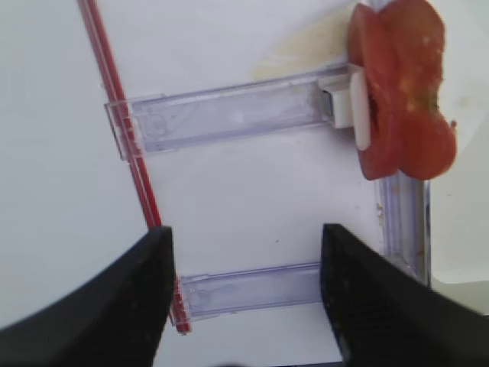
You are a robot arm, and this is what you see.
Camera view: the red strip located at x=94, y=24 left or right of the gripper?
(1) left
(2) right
(1)
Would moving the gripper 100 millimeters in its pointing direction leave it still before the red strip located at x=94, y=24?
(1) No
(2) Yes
(2)
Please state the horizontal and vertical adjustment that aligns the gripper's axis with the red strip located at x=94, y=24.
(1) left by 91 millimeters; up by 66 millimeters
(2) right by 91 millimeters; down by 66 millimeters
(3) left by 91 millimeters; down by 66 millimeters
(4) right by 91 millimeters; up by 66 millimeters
(1)
